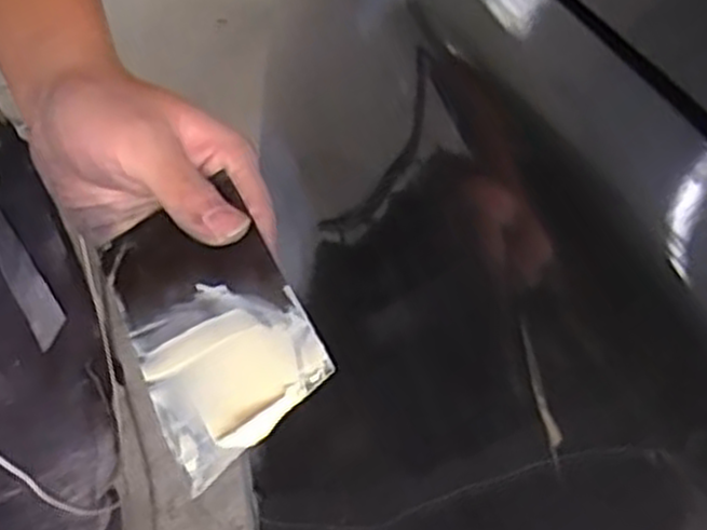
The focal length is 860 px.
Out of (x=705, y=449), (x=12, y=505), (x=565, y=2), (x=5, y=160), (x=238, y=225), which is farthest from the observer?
(x=12, y=505)

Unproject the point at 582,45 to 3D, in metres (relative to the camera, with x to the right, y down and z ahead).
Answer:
(0.076, -0.073, 0.286)

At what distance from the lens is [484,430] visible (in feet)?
1.651

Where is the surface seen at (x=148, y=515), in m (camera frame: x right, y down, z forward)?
(-0.298, 0.364, 1.250)

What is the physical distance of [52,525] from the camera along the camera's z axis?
2.932ft

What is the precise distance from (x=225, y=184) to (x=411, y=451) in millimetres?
246

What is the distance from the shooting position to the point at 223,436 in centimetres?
30.9

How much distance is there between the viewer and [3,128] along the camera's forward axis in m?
0.601

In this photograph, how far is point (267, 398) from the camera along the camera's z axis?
0.305 m

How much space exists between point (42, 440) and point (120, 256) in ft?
1.416

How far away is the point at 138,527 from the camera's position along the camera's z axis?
1231 millimetres

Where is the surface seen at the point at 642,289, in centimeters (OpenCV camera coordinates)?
(8.0, 0.7, 23.9)

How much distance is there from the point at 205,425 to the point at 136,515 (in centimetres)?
101.0

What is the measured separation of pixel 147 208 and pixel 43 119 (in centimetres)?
5.8

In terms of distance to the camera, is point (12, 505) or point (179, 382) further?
point (12, 505)

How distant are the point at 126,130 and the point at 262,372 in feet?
0.370

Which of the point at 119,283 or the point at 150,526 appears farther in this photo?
the point at 150,526

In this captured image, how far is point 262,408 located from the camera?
0.998ft

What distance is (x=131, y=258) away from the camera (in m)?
0.367

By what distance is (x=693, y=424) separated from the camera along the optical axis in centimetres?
21.4

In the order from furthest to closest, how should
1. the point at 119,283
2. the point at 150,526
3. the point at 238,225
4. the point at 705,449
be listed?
the point at 150,526 > the point at 119,283 > the point at 238,225 > the point at 705,449

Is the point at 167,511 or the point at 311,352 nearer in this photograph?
the point at 311,352

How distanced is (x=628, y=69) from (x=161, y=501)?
1.147 metres
